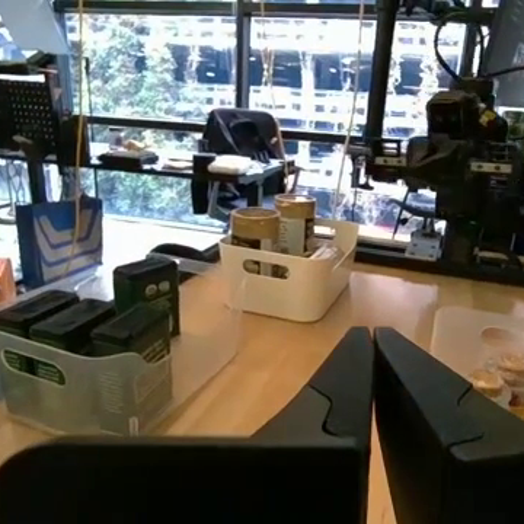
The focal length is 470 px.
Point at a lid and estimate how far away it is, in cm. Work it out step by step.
Position in the image: (130, 326)
Endpoints: (103, 342), (162, 308)
Apparent size = sqrt((162 - 103)^2 + (342 - 308)^2) = 68 px
Physical size: about 5.1 cm
Distance from the camera = focal length * physical size / apparent size = 470 * 5.1 / 68 = 35.2 cm
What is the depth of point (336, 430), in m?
0.061
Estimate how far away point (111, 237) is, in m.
3.301
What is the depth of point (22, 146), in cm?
218.3
